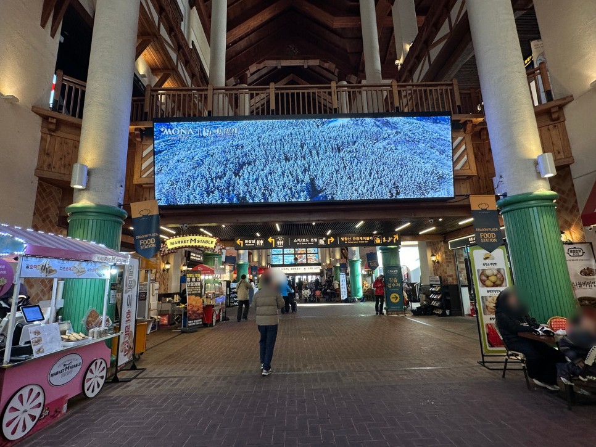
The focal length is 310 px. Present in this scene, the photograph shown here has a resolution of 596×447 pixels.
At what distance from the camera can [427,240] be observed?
42.9 feet

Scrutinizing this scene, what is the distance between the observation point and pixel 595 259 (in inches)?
253

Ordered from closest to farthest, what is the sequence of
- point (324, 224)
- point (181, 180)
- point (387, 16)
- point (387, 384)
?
point (387, 384) → point (181, 180) → point (324, 224) → point (387, 16)

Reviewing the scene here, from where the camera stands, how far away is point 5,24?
615 centimetres

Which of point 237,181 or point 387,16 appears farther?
point 387,16

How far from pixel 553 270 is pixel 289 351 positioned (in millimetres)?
4979

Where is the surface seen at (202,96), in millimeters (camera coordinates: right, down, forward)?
(-2401, -3202, 7926)

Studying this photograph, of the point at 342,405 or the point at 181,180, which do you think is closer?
the point at 342,405

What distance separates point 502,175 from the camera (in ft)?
19.5

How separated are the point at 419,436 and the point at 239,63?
74.7 ft

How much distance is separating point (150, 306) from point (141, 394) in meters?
6.21

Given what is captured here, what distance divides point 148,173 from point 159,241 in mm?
2132

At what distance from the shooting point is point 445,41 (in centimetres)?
979

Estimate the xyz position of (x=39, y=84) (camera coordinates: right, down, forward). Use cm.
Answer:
(-557, -301, 679)

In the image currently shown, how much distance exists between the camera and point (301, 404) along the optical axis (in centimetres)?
369

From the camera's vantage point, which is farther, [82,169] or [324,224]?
[324,224]

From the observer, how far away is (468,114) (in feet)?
24.3

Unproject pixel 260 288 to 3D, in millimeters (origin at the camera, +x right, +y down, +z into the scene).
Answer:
(-633, 1080, 5246)

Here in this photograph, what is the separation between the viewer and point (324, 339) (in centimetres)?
771

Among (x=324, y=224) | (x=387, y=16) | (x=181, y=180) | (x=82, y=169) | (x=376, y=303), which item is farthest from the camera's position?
(x=387, y=16)

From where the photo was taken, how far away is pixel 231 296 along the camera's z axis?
845 inches

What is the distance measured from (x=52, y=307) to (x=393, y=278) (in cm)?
1138

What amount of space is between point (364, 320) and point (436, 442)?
8562 millimetres
